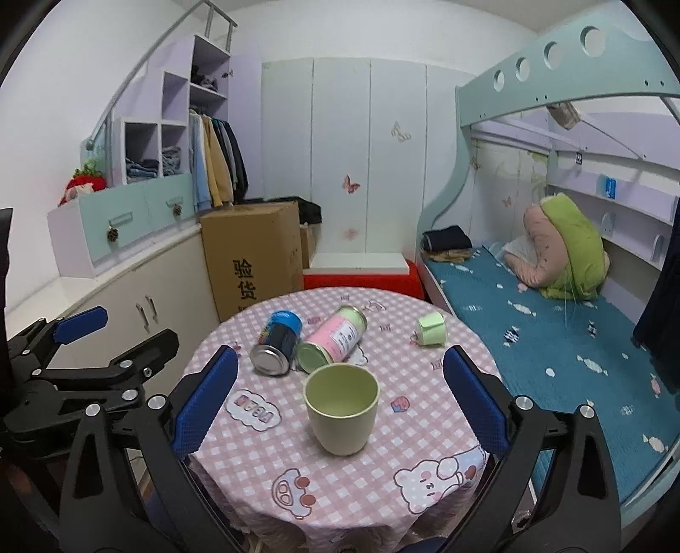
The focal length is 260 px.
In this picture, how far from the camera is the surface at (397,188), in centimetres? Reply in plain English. From the viewpoint of this photo, the surface at (397,188) is 176.3cm away.
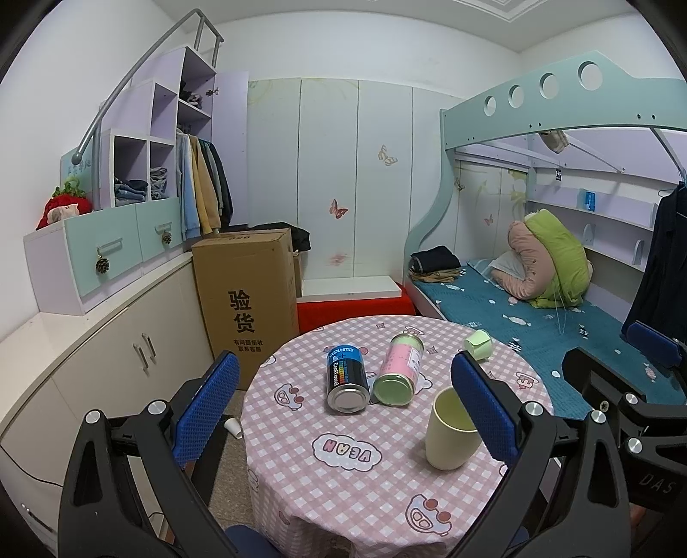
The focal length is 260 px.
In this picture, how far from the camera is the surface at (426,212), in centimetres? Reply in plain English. From the viewpoint of this photo, the surface at (426,212) is 187.5cm away.
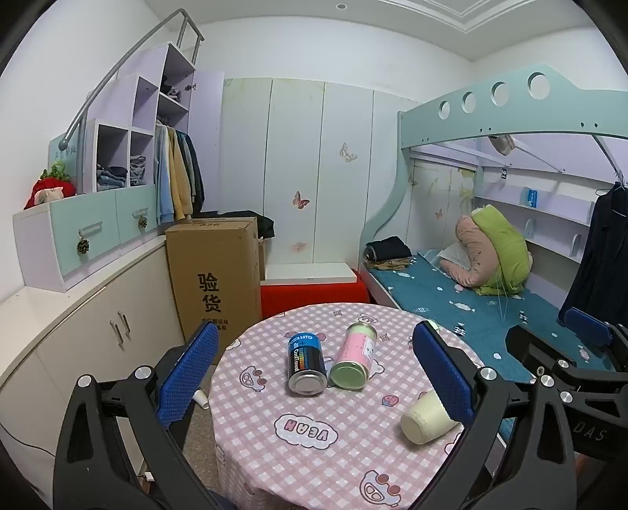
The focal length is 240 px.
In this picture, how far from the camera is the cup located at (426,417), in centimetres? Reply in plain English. From the viewpoint of this photo, the cup located at (426,417) is 25.2cm away.
